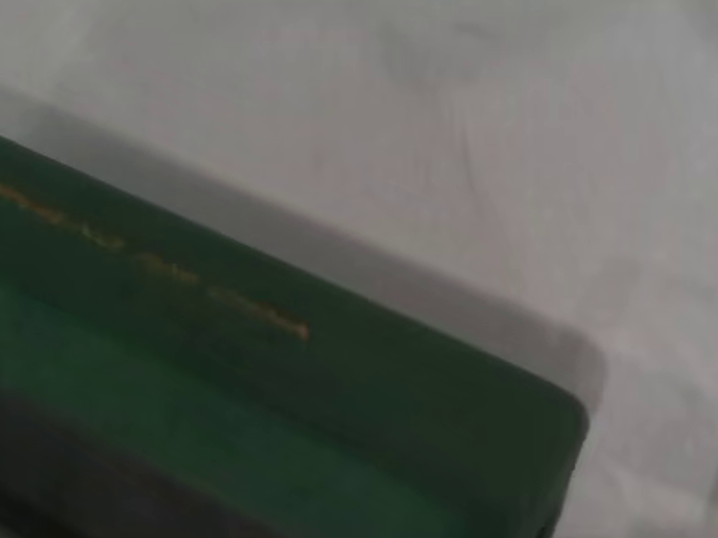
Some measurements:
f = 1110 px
the spot at pixel [110, 233] depth estimate ... 200mm
the case at pixel [189, 377] depth estimate ... 161mm
the spot at pixel [138, 527] depth estimate ... 235mm
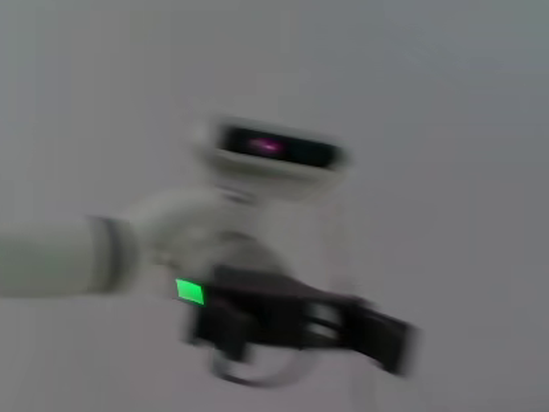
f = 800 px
the spot at pixel [457, 5] depth estimate ... 783mm
the spot at pixel [103, 404] depth estimate ... 776mm
the spot at pixel [438, 294] depth estimate ... 799mm
